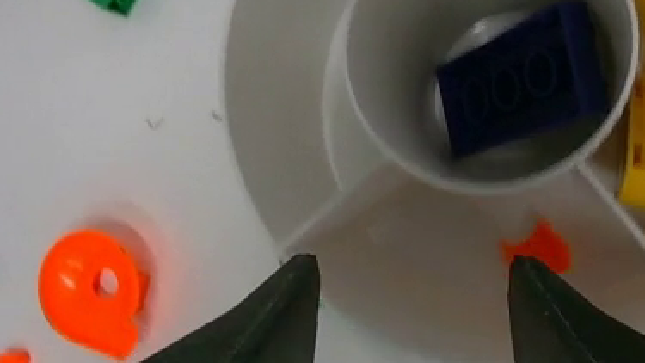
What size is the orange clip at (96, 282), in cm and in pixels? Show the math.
Physical size ≈ 4.6 cm
Opposite edges: (75, 342), (112, 238)
Size in the image = √((112 - 75)² + (342 - 238)²) = 110 px
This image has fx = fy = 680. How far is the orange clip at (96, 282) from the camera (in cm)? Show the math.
Distance = focal length · physical size / size in the image = 680 · 4.6 / 110 = 28.4 cm
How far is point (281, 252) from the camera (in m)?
0.177
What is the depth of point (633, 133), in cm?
17.8
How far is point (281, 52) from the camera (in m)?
0.210
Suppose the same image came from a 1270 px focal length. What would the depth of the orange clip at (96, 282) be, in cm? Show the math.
Distance = focal length · physical size / size in the image = 1270 · 4.6 / 110 = 53.1 cm
